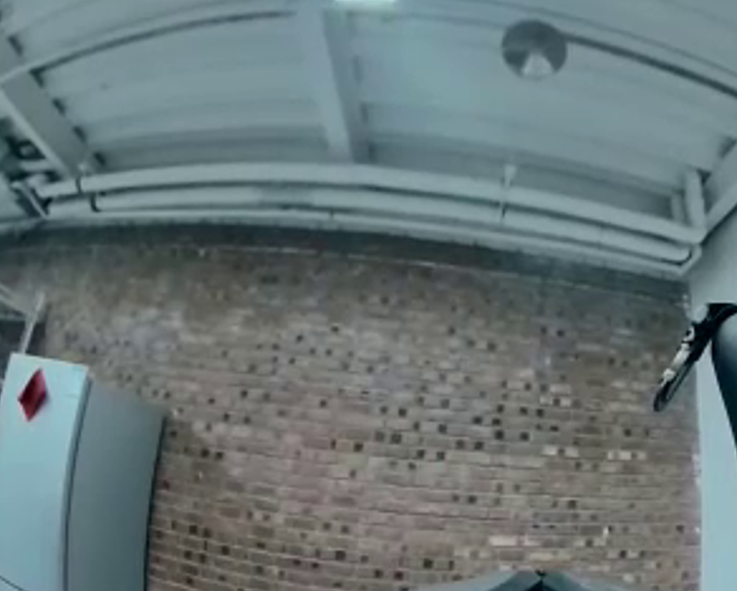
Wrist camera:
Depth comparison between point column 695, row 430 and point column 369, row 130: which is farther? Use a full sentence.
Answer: Seen from the camera, of point column 695, row 430 and point column 369, row 130 the further one is point column 369, row 130.
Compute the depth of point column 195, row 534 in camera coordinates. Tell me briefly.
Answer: The depth of point column 195, row 534 is 1.62 m.
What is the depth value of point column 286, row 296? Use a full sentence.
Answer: From the viewpoint of this photo, point column 286, row 296 is 2.06 m away.
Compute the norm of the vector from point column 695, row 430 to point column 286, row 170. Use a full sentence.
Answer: The direct distance between point column 695, row 430 and point column 286, row 170 works out to 2.34 m.
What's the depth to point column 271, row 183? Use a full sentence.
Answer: Relative to the camera, point column 271, row 183 sits at a depth of 1.96 m.
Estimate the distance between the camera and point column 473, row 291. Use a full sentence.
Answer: The z-distance from the camera to point column 473, row 291 is 1.89 m.
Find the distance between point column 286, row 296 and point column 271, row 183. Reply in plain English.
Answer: Straight-line distance, point column 286, row 296 to point column 271, row 183: 0.54 m.
